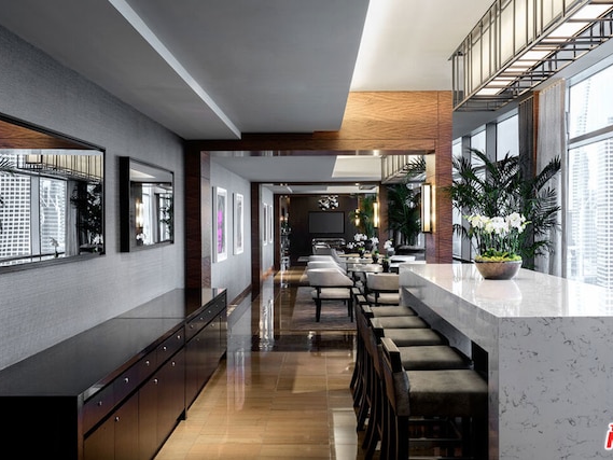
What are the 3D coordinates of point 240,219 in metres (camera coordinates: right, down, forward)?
(-1.36, -0.22, 11.55)

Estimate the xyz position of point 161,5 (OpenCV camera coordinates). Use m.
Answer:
(-0.71, -1.09, 2.72)

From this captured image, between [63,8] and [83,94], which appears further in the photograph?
[83,94]

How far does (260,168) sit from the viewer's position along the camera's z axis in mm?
9704

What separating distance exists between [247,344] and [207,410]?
2208mm

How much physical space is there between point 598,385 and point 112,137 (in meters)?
3.54

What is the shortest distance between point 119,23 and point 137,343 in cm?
175

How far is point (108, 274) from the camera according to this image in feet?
13.5

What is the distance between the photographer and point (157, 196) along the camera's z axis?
204 inches

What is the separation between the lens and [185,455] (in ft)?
11.3

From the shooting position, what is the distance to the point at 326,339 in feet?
21.8

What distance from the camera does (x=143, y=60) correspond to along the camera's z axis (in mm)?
3292

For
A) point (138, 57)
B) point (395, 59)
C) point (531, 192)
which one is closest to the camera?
point (138, 57)

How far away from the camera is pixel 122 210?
4.38 m

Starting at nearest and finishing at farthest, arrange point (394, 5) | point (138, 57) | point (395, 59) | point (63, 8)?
point (63, 8)
point (138, 57)
point (394, 5)
point (395, 59)

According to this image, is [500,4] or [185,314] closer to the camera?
[500,4]

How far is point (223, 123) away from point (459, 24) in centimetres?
232

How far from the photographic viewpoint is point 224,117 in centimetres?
527

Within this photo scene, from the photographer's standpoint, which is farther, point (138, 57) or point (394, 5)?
point (394, 5)

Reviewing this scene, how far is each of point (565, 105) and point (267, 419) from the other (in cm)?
479

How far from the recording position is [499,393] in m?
2.30

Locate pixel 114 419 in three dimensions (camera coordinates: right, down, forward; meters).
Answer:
(-0.91, 0.90, 2.66)

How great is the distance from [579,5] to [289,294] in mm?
8821
